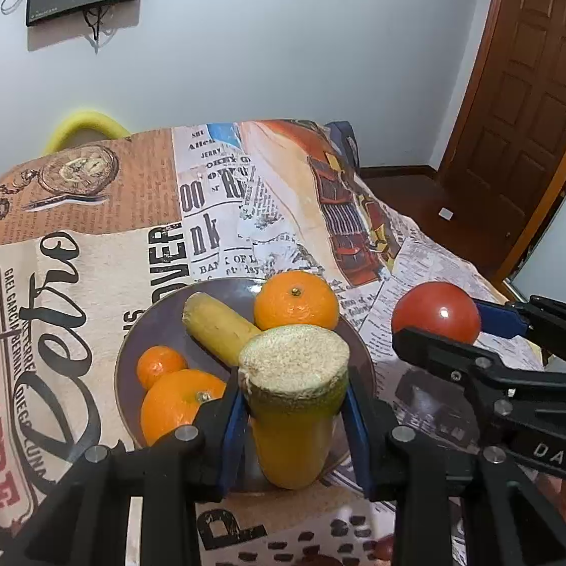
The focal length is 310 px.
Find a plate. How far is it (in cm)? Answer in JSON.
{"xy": [144, 334], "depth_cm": 22.2}
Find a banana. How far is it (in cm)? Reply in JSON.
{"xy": [221, 329], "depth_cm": 21.6}
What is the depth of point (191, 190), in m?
0.38
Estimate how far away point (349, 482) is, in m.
0.18
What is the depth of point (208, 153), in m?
0.42
